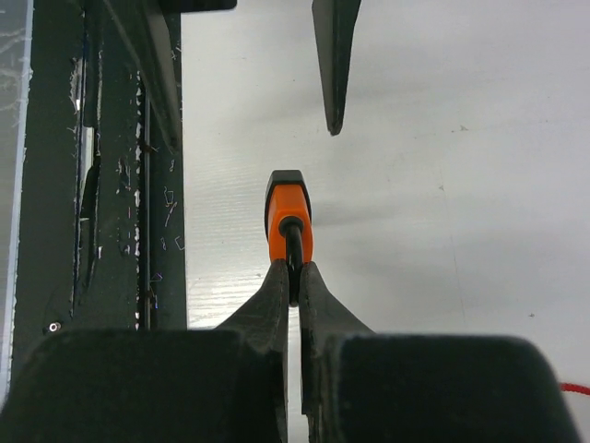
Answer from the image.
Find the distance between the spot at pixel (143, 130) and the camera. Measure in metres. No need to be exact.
About 0.36 metres.
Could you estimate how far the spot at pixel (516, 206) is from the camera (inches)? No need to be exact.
About 12 inches.
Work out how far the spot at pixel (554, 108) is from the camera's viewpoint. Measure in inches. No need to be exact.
About 13 inches.
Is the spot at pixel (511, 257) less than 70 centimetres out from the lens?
Yes.
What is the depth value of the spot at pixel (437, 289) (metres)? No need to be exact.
About 0.31 metres.
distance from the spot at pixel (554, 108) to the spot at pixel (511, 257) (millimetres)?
About 146 millimetres.
